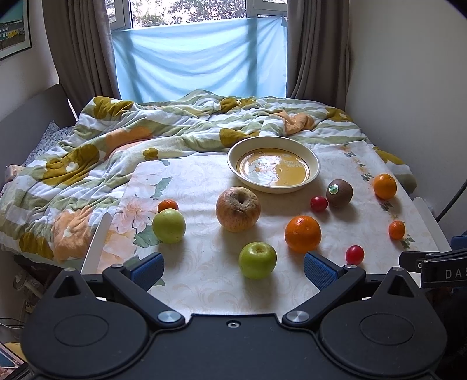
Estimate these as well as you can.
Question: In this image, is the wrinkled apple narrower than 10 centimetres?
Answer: Yes

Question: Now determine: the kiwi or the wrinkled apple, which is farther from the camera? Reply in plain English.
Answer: The kiwi is further.

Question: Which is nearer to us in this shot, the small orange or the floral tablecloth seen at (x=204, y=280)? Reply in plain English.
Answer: The floral tablecloth.

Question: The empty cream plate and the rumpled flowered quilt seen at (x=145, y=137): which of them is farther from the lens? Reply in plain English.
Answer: the rumpled flowered quilt

